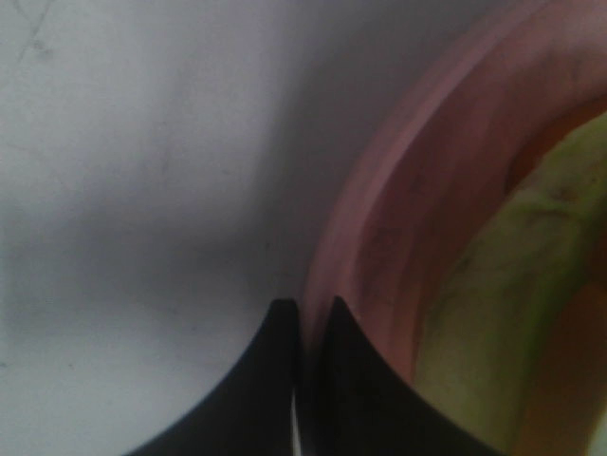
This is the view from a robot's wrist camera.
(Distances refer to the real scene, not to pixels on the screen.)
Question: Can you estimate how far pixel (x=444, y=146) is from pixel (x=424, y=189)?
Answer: The distance separating pixel (x=424, y=189) and pixel (x=444, y=146) is roughly 11 millimeters.

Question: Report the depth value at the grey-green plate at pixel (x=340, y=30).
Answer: I can't spot any grey-green plate.

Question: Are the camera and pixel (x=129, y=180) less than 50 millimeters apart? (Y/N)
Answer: N.

